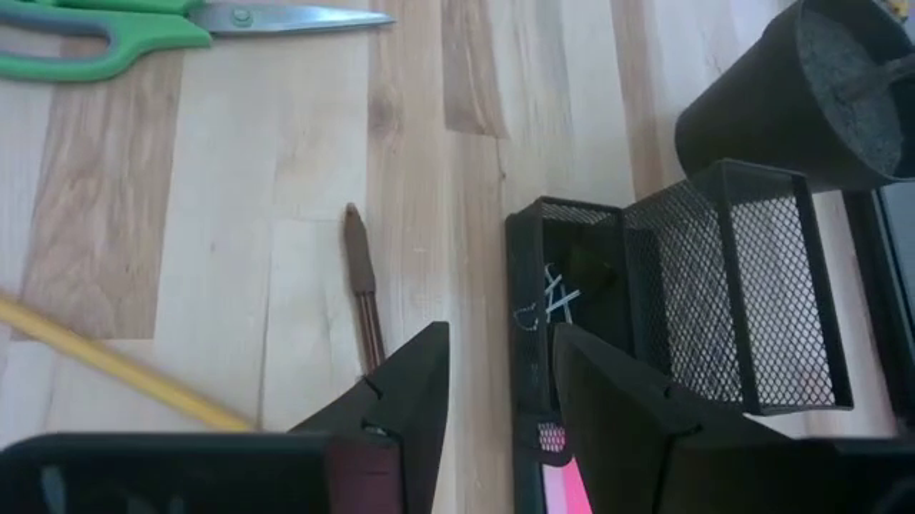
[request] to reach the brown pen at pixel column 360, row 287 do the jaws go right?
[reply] no
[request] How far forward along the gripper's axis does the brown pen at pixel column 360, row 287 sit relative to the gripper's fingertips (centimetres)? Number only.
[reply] 11
